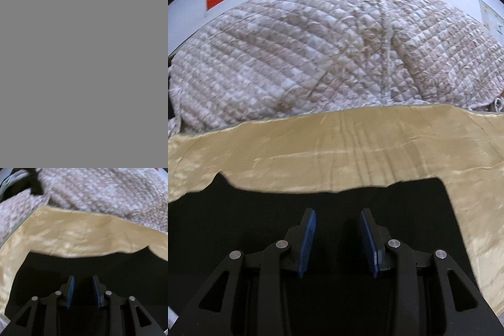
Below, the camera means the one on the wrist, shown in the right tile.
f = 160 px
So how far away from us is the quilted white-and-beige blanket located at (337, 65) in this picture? Estimated at 35.4 cm.
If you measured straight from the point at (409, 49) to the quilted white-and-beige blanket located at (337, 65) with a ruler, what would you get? It comes to 20.9 cm.
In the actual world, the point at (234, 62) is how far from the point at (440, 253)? Roughly 60.2 cm.
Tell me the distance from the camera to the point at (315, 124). The depth is 33.7 cm.
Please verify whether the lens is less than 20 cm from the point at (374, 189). Yes.
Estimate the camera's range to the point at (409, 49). That's 30.8 cm.
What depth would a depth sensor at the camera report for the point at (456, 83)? About 37.4 cm.
